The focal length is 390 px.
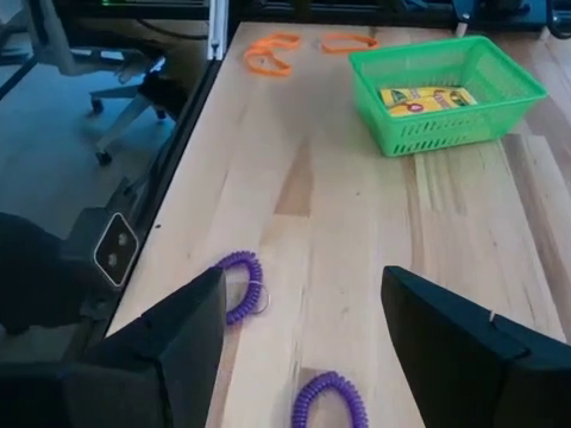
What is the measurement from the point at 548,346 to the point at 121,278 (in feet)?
0.892

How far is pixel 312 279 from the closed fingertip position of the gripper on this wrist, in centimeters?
18.8

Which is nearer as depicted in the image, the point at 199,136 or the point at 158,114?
the point at 199,136

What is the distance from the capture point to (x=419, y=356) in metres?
0.085

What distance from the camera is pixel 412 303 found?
88mm

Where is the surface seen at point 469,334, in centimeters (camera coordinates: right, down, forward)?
(3.2, 2.1, 6.8)

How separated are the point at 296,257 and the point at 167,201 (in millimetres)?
131

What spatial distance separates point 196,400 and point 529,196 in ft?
1.174

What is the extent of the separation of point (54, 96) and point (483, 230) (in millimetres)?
2049

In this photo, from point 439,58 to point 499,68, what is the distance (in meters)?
0.059

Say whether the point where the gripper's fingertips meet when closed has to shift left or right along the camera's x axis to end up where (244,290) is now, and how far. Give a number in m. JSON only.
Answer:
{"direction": "left", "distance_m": 0.038}

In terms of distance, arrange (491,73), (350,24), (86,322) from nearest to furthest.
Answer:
(86,322)
(491,73)
(350,24)

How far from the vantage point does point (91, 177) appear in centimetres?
145.8

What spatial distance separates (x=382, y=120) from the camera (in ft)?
1.144

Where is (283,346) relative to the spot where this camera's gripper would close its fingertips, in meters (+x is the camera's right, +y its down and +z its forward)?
(-0.009, 0.072, 0.152)

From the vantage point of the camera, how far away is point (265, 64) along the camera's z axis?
486 mm

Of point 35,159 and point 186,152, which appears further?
point 35,159

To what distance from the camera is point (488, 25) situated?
519 millimetres

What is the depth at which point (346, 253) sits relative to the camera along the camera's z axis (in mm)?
308

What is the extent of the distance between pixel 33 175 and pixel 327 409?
1.625 m

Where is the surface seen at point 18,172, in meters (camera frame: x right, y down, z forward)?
(-1.060, -0.163, 1.488)

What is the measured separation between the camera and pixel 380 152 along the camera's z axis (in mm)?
381

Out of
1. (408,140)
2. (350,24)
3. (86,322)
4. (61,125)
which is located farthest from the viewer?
(61,125)

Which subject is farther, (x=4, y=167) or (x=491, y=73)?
(x=4, y=167)

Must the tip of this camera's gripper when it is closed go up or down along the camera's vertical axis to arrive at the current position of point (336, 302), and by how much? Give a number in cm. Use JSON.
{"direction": "down", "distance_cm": 4.6}

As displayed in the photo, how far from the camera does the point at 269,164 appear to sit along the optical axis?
0.374 metres

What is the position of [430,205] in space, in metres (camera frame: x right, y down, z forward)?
(0.126, -0.008, 0.339)
